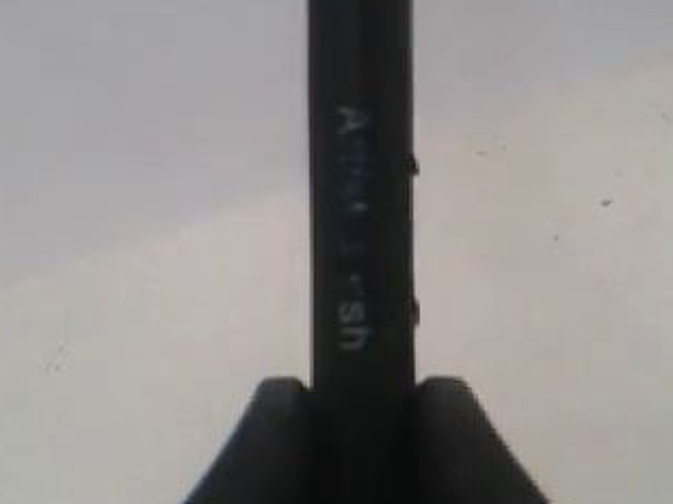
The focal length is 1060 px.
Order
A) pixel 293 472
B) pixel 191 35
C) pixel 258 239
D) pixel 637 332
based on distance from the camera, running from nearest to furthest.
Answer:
1. pixel 293 472
2. pixel 191 35
3. pixel 258 239
4. pixel 637 332

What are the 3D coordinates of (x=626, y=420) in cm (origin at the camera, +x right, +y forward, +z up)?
(6.6, 24.7, -3.8)

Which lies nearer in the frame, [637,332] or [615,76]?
[615,76]

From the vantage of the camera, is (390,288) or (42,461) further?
(42,461)

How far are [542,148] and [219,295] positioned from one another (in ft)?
0.237

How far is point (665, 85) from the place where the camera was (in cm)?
20.9

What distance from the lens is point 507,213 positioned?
21.8cm

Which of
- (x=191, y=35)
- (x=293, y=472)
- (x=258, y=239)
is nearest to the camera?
(x=293, y=472)

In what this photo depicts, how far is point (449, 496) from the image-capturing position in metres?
0.093

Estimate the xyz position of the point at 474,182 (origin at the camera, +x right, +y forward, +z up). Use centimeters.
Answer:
(2.8, 21.5, 1.4)

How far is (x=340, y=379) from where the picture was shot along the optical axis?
0.104 meters

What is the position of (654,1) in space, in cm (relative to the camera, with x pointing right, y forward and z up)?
(6.1, 20.0, 4.8)

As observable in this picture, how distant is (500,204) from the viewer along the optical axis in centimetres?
21.7

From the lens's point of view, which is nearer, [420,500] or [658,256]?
[420,500]

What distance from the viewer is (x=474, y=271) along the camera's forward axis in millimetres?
224

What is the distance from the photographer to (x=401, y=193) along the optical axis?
10.5 cm

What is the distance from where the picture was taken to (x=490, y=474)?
0.312 feet

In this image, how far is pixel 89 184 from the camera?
0.206 m

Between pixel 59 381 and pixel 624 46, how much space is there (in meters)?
0.134

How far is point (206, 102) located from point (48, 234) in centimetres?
4.1

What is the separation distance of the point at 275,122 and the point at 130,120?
2.7 cm

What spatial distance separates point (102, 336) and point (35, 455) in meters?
0.033

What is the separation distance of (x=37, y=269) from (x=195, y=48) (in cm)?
5.6
